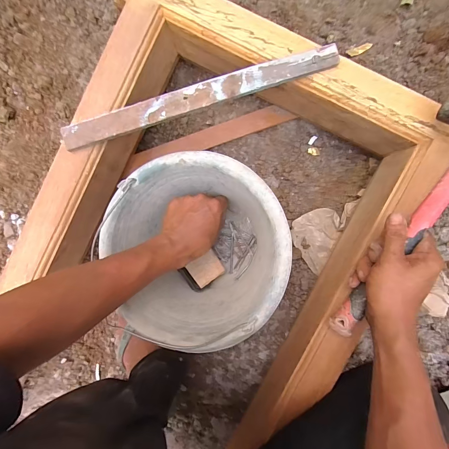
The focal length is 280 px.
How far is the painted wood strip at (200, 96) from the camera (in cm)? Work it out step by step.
Edges: (61, 140), (338, 52)
Physical size: about 39.3 cm
Apparent size = sqrt((338 - 61)^2 + (140 - 52)^2) = 291 px
Depth = focal length * physical size / apparent size = 280 * 39.3 / 291 = 37.8 cm
